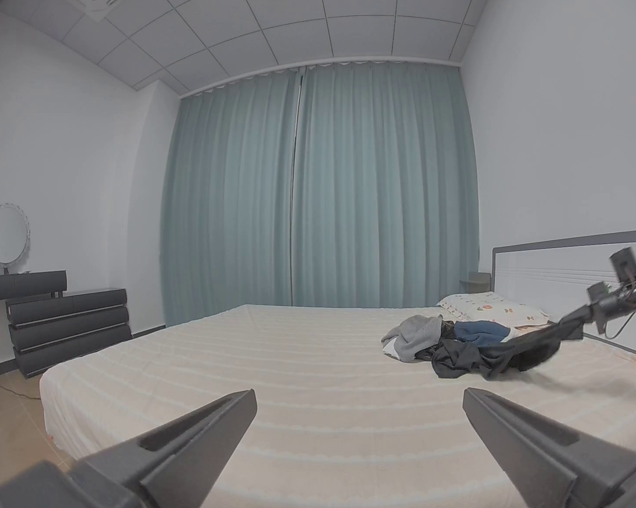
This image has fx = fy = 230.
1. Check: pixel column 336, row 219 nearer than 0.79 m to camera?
no
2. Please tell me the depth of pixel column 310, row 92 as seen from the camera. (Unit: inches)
Maybe 82.8 in.
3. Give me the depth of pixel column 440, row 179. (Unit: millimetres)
Estimated at 1793 mm.
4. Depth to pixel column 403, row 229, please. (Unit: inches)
Its depth is about 72.3 in.
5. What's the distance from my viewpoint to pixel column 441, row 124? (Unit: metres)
It's 1.802 m away.
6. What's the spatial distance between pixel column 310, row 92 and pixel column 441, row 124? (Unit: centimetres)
Roughly 132.8 cm.
